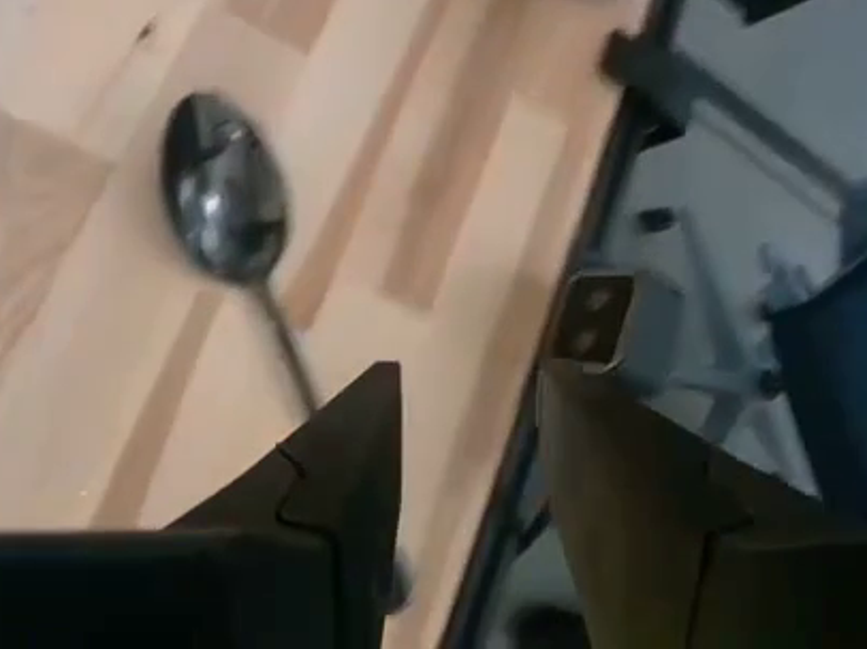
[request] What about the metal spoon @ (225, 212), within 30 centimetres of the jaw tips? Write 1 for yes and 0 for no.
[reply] 1
